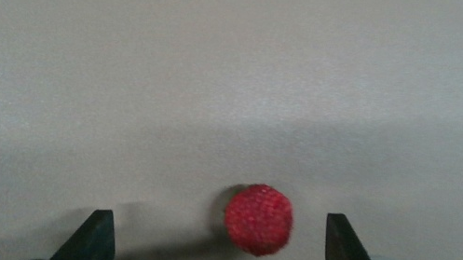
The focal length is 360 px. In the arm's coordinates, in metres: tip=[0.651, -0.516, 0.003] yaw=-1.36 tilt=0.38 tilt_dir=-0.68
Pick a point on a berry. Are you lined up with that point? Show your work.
Berry: at (259, 219)
Spot straight below the gripper: (217, 230)
Offset right in the picture ≈ 0.016 m
Offset up in the picture ≈ 0.007 m
Picture right, in the arm's axes = (cos(yaw), sin(yaw)) = (cos(-1.36), sin(-1.36)) = (0.209, -0.978)
Picture up, in the arm's axes = (-sin(yaw), cos(yaw)) = (0.978, 0.209)
Move = offset right * picture right + offset up * picture up = 0.016 * (0.209, -0.978) + 0.007 * (0.978, 0.209) = (0.010, -0.014) m
New position = tip + move = (0.651, -0.516) + (0.010, -0.014) = (0.661, -0.530) m
Distance to move = sqrt(0.010^2 + (-0.014)^2) = 0.017 m
Lined up (within 0.02 m)? 0.017 < 0.02, so yes
